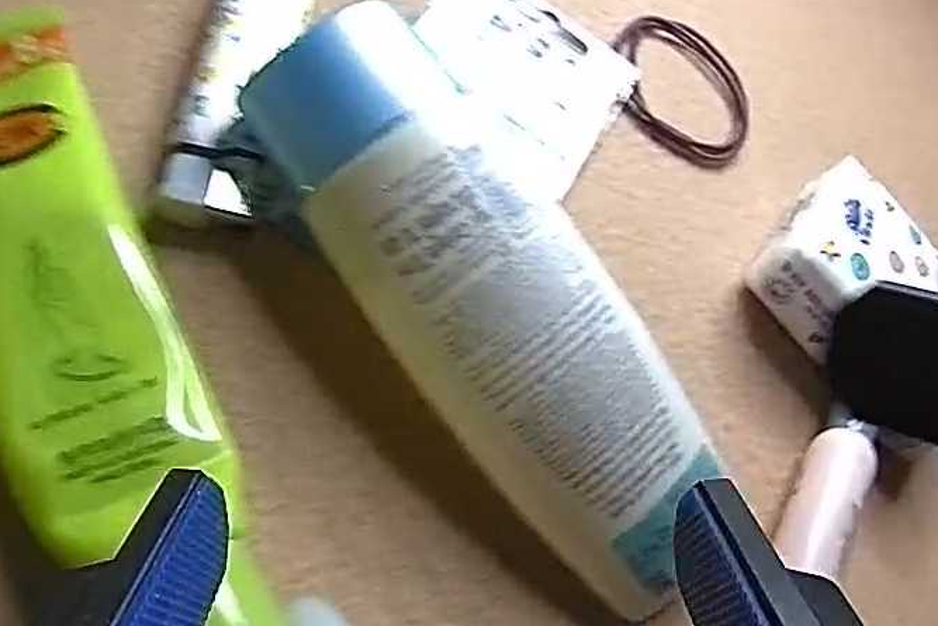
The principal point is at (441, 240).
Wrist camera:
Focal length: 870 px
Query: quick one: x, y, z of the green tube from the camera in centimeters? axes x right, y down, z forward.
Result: (-6.5, 2.4, 14.8)
